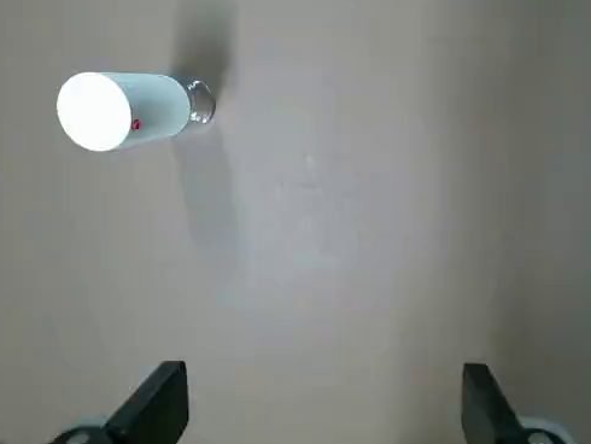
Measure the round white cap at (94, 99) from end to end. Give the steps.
Actual span ~ 5.7 cm
Edge pixels: (94, 72), (94, 150)
Span in pixels = 150 - 72 = 78 px
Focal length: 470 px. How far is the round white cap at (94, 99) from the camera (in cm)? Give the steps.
Depth = focal length * actual span / span in pixels = 470 * 5.7 / 78 = 34.3 cm
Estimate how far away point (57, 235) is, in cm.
57.3
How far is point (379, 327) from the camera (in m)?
0.58
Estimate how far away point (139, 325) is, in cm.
59.9
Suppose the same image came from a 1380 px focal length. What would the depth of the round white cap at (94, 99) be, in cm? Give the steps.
Depth = focal length * actual span / span in pixels = 1380 * 5.7 / 78 = 100.8 cm
